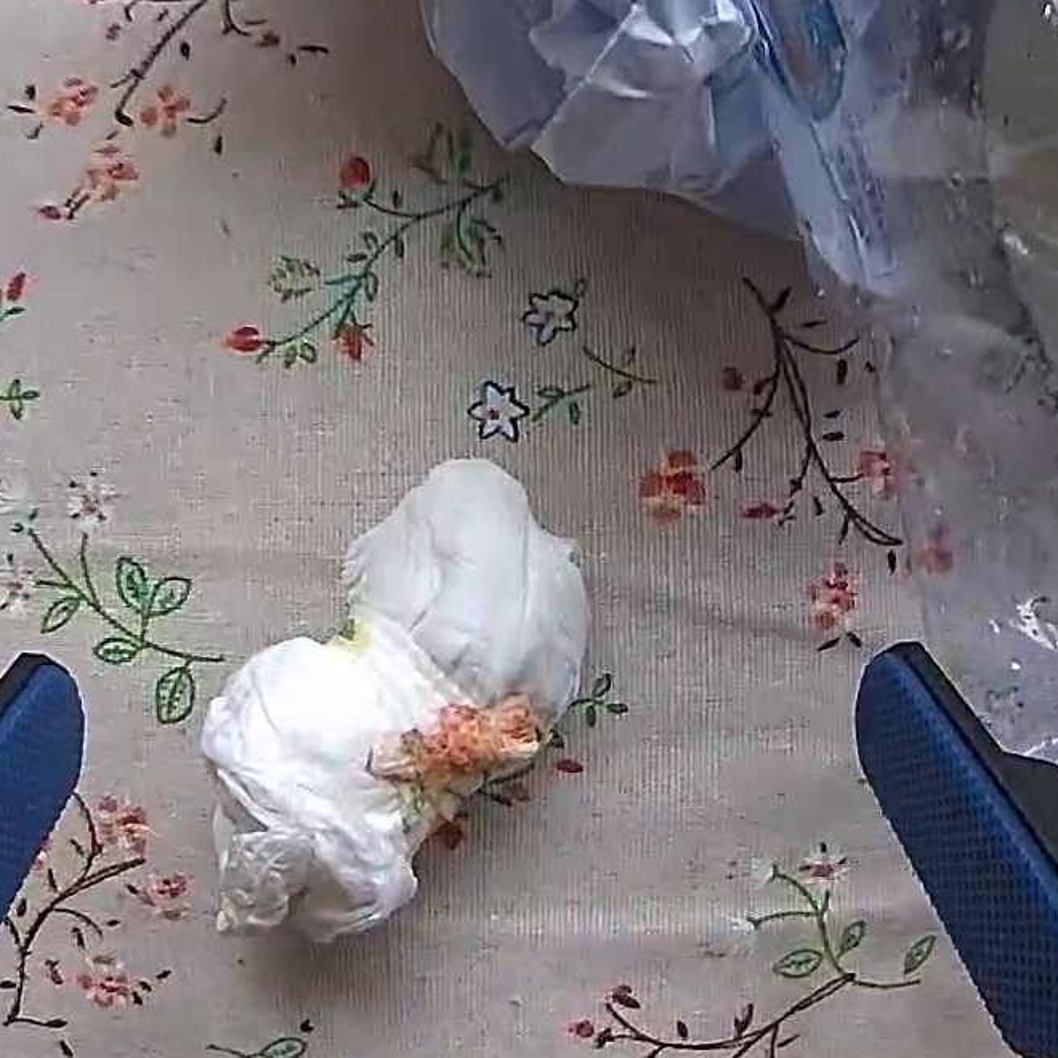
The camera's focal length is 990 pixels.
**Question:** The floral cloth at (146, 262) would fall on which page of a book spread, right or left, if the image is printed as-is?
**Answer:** Left.

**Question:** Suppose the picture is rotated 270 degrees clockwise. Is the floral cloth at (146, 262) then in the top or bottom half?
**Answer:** Bottom.

